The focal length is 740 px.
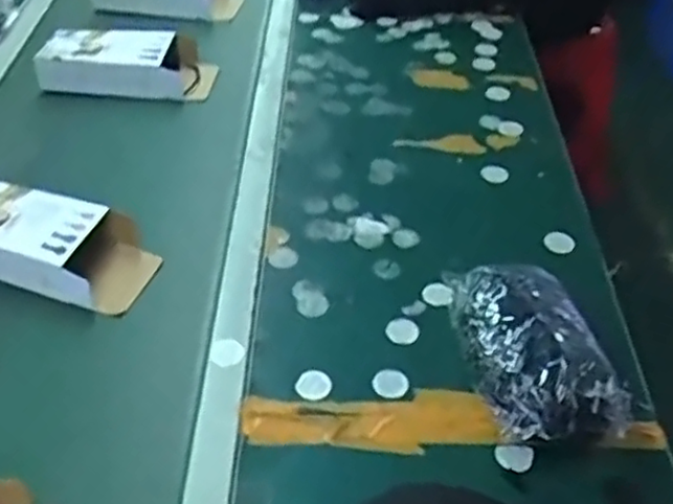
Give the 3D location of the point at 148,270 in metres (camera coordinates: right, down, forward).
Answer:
(-0.216, 0.021, 0.848)

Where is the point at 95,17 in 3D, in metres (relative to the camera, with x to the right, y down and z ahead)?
(-0.422, -0.412, 1.294)

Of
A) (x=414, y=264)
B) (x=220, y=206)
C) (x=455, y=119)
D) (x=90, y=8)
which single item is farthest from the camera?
(x=90, y=8)

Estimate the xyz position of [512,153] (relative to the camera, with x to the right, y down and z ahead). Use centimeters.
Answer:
(23.8, -13.4, 100.1)

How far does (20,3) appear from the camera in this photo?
1339 millimetres

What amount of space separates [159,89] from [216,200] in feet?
0.77

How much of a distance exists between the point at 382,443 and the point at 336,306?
16.8 centimetres

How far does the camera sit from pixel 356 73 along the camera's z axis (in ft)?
3.64

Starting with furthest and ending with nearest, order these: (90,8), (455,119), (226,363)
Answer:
(90,8) → (455,119) → (226,363)

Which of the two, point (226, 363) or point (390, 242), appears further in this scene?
point (390, 242)

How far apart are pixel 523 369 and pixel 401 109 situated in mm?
509

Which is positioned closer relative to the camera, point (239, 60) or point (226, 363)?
point (226, 363)

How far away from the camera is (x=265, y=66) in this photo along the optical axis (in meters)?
1.17

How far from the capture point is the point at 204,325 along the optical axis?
0.79 m

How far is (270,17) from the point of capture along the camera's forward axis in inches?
50.28

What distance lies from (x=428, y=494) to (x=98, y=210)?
0.49m

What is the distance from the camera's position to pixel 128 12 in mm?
1287

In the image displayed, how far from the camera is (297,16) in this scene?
4.148 ft

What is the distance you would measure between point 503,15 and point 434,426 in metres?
0.83

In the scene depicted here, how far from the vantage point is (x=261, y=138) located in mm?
1014

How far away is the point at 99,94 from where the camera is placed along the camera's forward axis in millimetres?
1123

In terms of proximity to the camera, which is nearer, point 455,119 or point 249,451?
point 249,451

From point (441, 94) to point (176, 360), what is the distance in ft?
1.91
